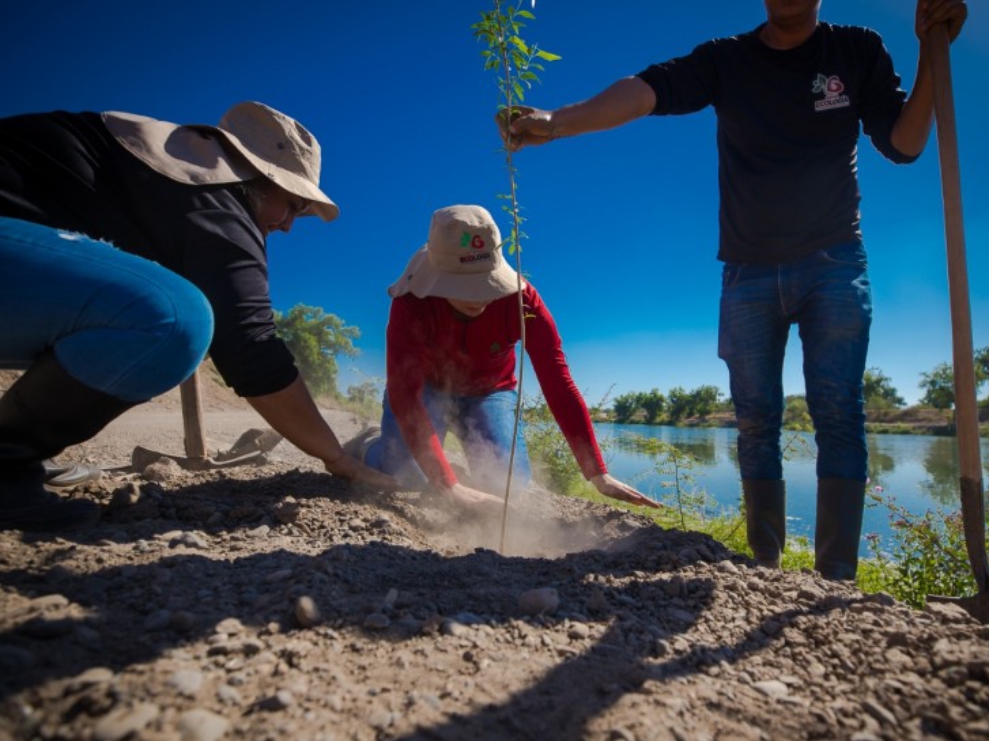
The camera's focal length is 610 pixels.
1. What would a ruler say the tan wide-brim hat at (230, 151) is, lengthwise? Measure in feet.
~1.5 feet
